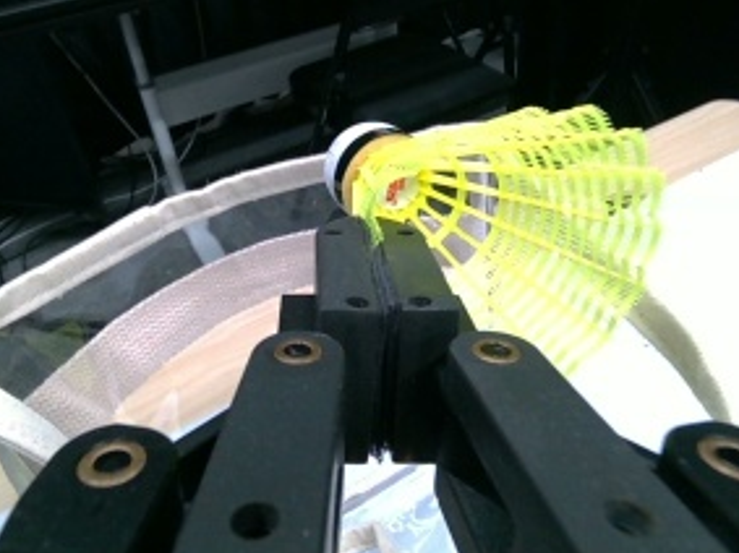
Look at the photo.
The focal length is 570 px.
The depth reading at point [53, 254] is 1.53 m.
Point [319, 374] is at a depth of 0.07 m.
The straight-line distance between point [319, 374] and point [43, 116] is 1.55 m.
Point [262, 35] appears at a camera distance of 1.72 m.
